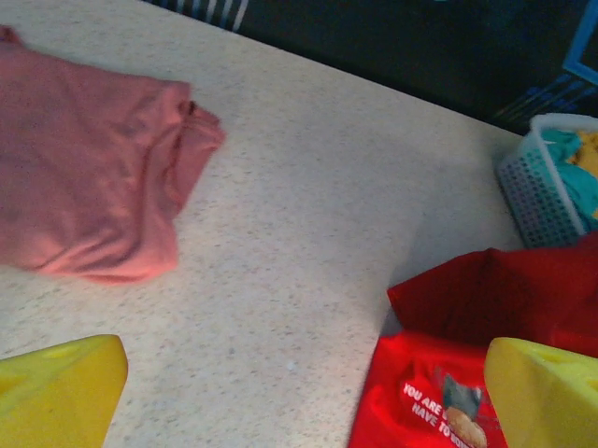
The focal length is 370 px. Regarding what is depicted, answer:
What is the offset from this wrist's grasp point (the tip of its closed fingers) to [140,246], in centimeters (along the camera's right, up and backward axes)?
(-13.7, 1.4, -21.7)

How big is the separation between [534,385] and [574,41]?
646 mm

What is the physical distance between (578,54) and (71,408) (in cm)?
73.1

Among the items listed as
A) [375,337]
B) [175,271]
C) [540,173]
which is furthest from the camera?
[540,173]

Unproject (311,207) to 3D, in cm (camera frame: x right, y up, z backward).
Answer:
(1.5, 1.9, -44.7)

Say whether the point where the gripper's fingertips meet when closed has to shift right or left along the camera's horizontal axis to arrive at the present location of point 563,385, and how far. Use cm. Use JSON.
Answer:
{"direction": "right", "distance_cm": 4.8}

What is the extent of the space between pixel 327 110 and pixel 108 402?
1.574ft

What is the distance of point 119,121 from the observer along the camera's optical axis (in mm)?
346

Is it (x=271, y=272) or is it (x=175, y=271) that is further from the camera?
(x=271, y=272)

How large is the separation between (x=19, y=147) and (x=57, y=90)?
0.067 meters

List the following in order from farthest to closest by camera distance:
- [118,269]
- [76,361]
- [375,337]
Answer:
[375,337] > [118,269] > [76,361]

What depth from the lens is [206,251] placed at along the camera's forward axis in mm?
373

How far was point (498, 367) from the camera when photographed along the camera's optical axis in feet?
0.288

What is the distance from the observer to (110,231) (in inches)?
12.14

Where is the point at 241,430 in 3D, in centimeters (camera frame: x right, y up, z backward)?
(-5.3, -19.1, -33.2)

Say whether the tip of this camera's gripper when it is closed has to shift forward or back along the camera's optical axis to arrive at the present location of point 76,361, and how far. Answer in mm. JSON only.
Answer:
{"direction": "back", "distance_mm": 18}

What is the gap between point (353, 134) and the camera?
52.0cm

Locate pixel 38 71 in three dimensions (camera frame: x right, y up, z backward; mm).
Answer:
(-235, 137, -324)

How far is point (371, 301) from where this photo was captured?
440mm

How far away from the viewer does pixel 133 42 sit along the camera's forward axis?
41.5 cm

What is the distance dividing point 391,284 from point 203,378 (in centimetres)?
25.0

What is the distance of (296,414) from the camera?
1.174ft

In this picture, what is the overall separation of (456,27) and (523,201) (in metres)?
0.292

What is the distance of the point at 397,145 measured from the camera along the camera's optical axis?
0.553 metres

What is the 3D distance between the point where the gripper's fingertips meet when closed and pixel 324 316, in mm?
322

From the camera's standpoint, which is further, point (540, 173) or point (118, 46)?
point (540, 173)
